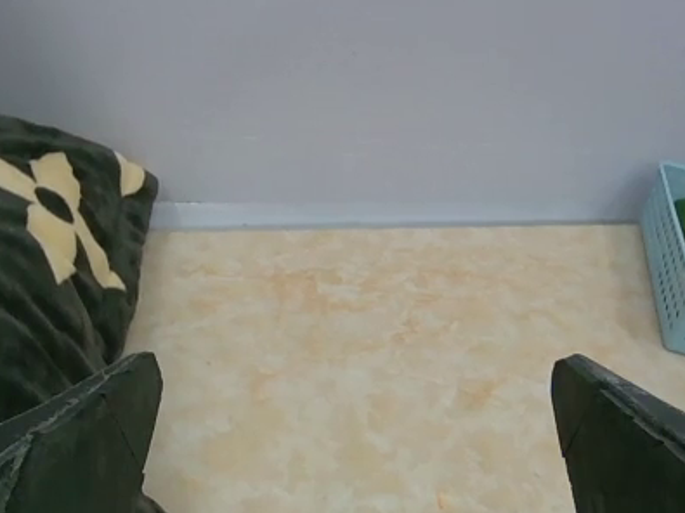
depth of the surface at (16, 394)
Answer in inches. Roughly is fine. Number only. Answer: 13
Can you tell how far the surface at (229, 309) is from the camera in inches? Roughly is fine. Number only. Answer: 25
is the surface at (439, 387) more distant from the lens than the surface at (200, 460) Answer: Yes.
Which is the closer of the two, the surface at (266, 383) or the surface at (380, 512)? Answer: surface at (380, 512)
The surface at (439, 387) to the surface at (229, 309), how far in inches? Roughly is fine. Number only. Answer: 8
